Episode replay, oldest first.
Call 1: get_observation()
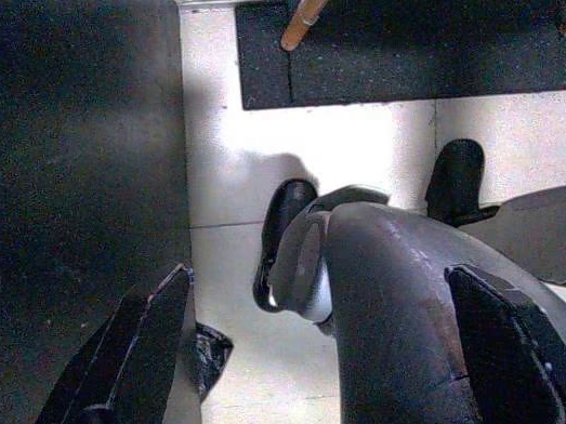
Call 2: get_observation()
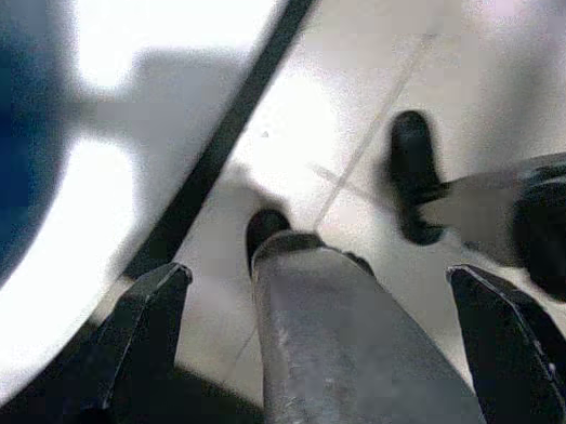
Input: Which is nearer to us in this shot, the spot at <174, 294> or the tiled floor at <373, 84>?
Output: Closer: the spot at <174, 294>
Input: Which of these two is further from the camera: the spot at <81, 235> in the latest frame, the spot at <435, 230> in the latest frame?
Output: The spot at <435, 230> in the latest frame is deeper.
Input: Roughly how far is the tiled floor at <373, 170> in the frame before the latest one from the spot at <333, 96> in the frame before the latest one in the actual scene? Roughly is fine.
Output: Roughly 12 centimeters in a straight line.
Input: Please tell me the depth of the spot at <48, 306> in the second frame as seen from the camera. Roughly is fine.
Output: Roughly 17 centimeters from the viewpoint.
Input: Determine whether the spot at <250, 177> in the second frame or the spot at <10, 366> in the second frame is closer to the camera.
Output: I'd say the spot at <10, 366> in the second frame.
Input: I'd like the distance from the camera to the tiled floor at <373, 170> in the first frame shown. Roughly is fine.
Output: Close to 66 centimeters.
